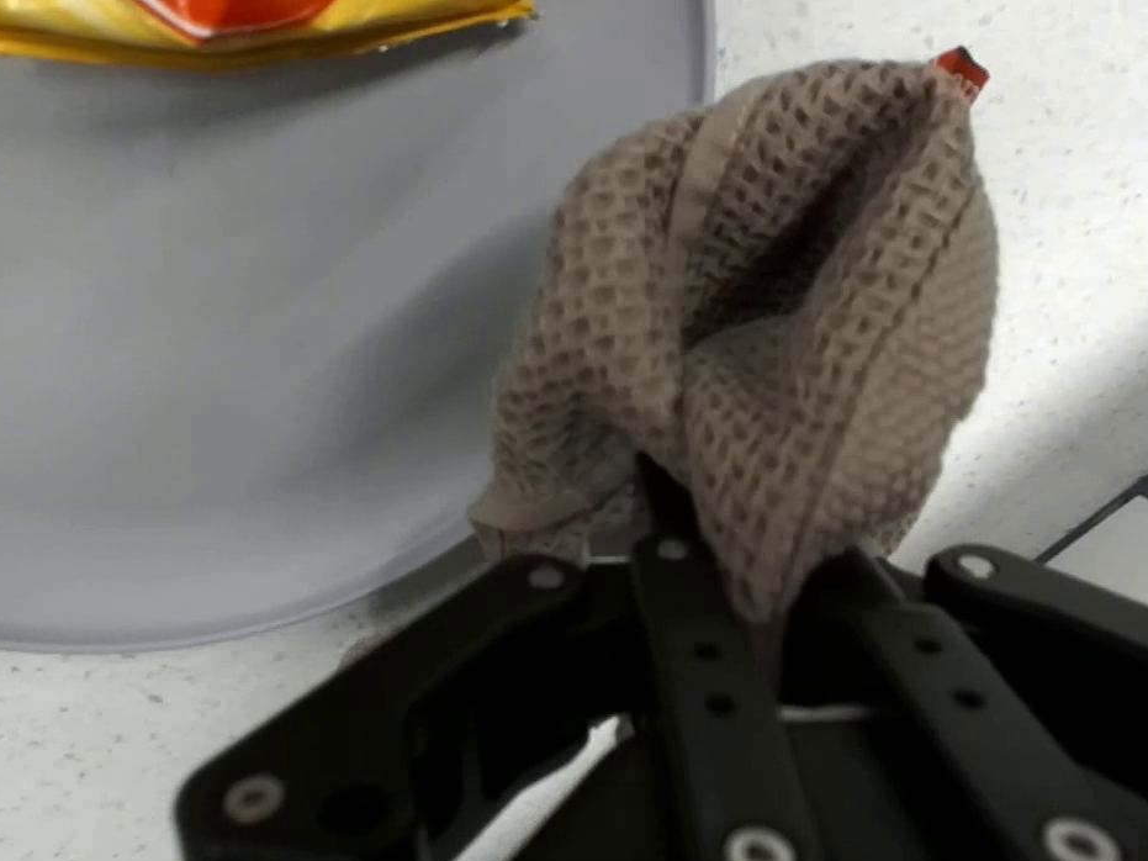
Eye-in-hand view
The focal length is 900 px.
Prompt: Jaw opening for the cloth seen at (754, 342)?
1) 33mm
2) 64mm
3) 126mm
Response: 2)

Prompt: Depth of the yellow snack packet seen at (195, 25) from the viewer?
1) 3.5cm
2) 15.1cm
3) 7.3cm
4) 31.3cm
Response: 2)

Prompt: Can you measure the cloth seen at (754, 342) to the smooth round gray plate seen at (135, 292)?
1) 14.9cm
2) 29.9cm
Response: 1)

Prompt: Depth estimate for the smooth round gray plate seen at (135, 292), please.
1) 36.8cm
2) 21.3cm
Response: 2)

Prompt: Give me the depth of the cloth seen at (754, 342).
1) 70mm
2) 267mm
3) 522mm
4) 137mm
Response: 4)

